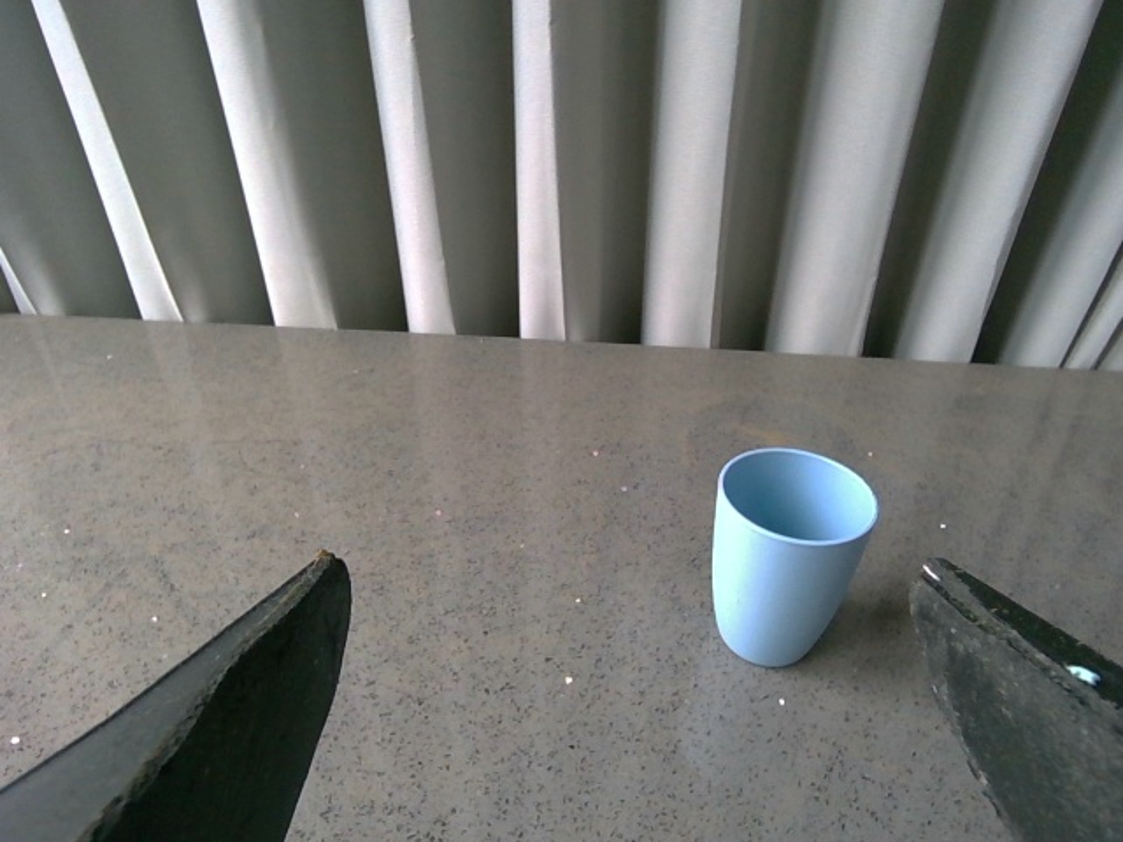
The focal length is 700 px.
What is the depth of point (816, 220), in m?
0.643
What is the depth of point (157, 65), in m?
0.635
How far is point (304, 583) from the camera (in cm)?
9.0
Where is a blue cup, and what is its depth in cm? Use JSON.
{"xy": [790, 555], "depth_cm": 32.4}
